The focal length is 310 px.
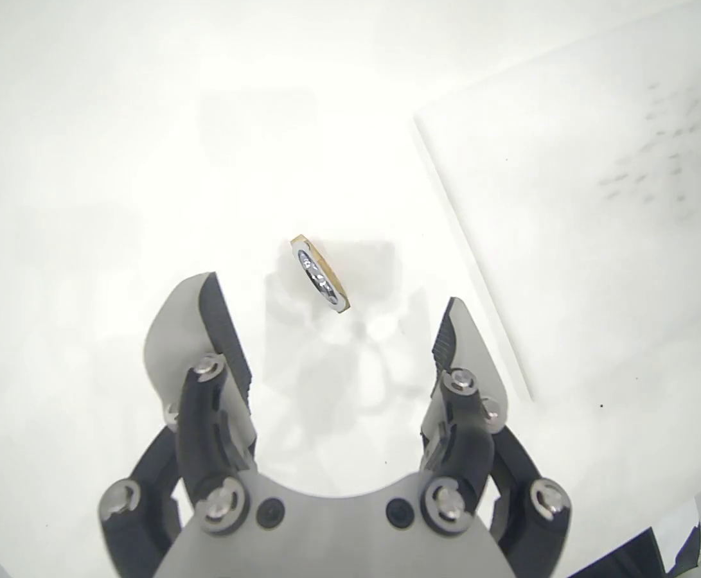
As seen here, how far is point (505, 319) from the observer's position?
195 millimetres

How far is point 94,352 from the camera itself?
186 millimetres

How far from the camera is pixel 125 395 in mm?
189

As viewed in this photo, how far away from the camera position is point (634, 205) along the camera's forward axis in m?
0.191

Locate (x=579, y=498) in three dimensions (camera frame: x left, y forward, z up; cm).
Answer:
(-17.2, 21.5, -15.7)

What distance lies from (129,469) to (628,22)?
44.4 cm

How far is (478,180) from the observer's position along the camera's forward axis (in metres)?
0.186

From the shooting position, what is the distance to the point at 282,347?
7.54 inches

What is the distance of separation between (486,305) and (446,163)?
0.090m

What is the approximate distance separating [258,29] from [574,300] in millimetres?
253

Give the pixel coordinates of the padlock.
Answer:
[320, 273]

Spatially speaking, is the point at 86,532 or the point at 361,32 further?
the point at 86,532

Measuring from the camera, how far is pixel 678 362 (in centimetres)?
20.5

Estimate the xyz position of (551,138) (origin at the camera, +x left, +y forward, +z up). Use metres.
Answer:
(-0.122, 0.186, 0.091)

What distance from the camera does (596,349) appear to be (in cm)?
20.0

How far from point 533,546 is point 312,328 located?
0.148 metres
